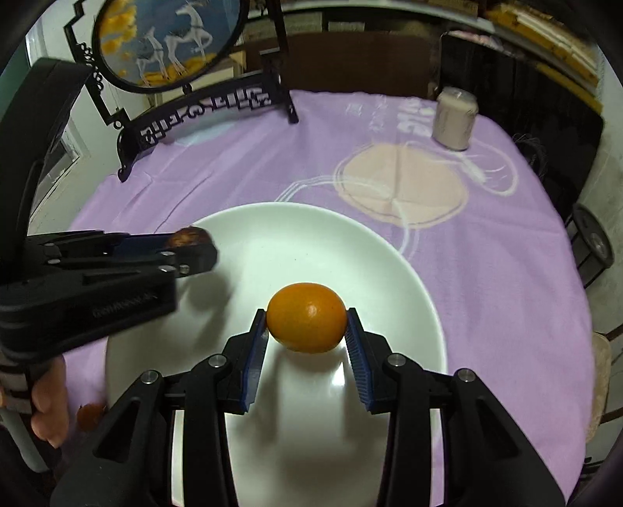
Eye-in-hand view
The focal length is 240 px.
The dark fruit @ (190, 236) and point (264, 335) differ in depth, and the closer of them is point (264, 335).
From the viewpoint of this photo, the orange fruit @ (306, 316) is 10 centimetres away.
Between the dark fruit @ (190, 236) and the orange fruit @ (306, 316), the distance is 10 centimetres.
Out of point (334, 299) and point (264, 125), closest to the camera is point (334, 299).
